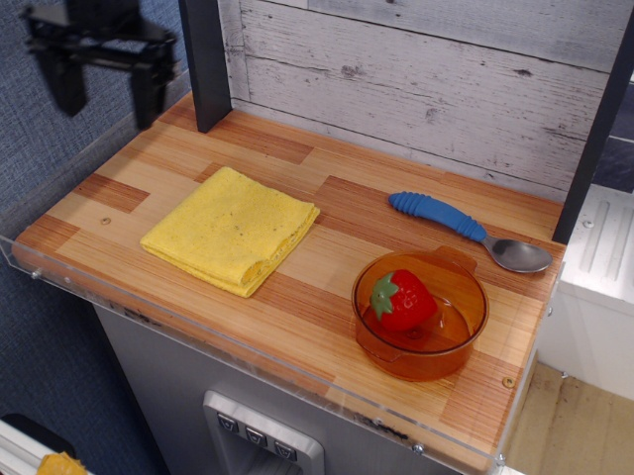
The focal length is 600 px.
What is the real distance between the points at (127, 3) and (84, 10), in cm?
3.1
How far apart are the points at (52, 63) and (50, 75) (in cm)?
1.0
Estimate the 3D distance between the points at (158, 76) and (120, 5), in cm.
4.7
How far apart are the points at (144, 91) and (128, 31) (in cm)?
3.7
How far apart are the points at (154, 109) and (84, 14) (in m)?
0.069
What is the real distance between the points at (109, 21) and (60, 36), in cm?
5.0
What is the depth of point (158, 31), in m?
0.374
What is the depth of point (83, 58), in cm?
38.8
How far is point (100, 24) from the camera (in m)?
0.362
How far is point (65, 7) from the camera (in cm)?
35.9
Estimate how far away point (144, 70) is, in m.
0.374
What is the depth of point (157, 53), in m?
0.377
